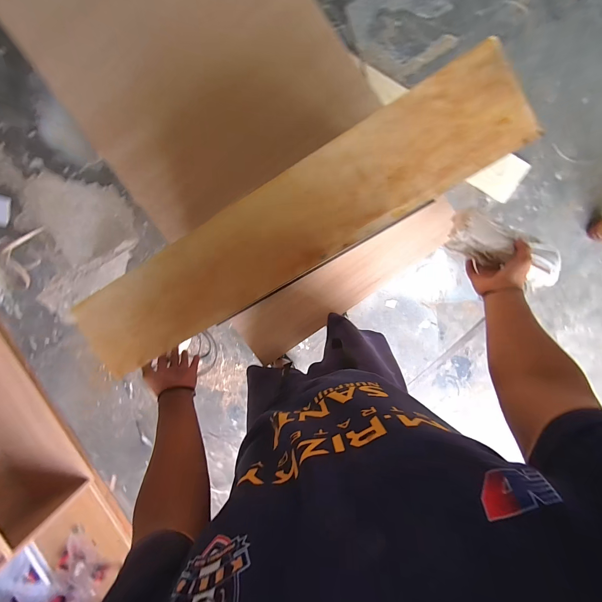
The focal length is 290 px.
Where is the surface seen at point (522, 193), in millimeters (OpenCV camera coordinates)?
(911, -441, 1188)

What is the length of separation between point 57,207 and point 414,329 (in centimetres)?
177.2

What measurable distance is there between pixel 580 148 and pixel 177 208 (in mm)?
1478

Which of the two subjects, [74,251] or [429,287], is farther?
[74,251]

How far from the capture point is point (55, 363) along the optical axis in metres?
1.51

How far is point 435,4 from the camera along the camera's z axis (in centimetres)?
111.0

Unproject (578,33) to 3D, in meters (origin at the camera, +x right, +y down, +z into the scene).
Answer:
(1.088, -1.049, 1.130)

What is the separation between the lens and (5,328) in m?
1.46

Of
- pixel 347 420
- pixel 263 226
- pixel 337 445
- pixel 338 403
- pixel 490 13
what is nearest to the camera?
pixel 337 445

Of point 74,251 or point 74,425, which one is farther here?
point 74,425

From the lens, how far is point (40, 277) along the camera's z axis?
144.3 cm

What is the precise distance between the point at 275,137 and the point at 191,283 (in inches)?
23.24

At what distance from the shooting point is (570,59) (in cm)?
118.8

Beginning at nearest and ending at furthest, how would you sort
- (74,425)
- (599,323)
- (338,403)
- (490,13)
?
(338,403)
(490,13)
(599,323)
(74,425)

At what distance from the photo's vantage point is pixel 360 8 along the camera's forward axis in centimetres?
115.2

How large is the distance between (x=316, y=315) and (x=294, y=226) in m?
0.48

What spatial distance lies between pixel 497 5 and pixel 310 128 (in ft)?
3.38

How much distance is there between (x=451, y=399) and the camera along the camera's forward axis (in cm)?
131.5

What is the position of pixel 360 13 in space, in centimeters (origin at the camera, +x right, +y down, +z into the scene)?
(24.1, -115.7, 116.0)

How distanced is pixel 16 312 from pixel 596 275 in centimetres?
270.3

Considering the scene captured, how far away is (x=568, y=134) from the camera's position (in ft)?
3.68

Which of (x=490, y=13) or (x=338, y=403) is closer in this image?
(x=338, y=403)

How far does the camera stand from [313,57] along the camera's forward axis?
76.4 cm
